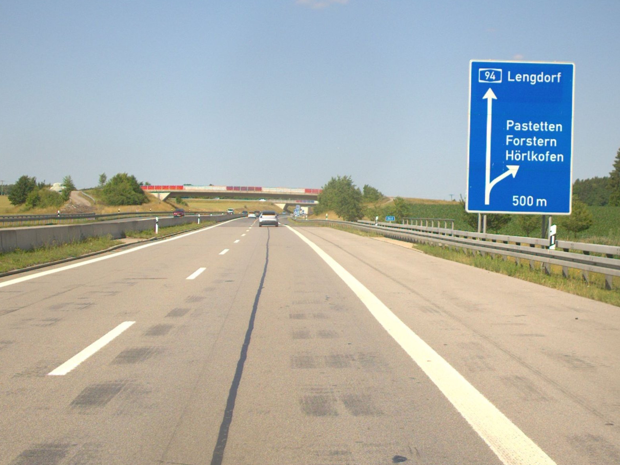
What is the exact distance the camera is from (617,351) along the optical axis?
15.2m

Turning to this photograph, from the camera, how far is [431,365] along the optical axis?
14022 millimetres

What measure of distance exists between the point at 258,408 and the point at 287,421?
691 millimetres

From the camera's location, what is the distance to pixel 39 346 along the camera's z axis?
15.4 metres

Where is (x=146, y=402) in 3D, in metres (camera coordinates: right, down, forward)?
(-1.33, 1.37, 10.96)

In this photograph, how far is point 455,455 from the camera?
8593mm

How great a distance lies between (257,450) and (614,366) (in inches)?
234

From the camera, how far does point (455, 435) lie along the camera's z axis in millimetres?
9435

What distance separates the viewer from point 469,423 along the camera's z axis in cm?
998

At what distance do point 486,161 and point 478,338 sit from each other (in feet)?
111

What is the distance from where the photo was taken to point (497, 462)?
8.31m

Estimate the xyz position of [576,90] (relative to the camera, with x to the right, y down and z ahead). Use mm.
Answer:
(9810, -5213, 49892)

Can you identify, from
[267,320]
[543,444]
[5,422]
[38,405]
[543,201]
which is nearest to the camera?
[543,444]

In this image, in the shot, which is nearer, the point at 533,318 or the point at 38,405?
the point at 38,405

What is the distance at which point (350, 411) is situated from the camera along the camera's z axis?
34.5 ft

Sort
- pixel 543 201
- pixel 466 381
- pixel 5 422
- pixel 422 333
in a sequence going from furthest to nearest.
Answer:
pixel 543 201 → pixel 422 333 → pixel 466 381 → pixel 5 422

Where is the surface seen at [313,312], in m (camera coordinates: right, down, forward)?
(0.05, 1.22, 20.70)

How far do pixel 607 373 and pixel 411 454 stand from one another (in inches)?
194

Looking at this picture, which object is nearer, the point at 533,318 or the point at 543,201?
the point at 533,318

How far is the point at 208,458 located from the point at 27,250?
107 ft

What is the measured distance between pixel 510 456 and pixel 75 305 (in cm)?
1427

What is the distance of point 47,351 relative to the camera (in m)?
14.9

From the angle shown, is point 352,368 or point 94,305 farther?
point 94,305
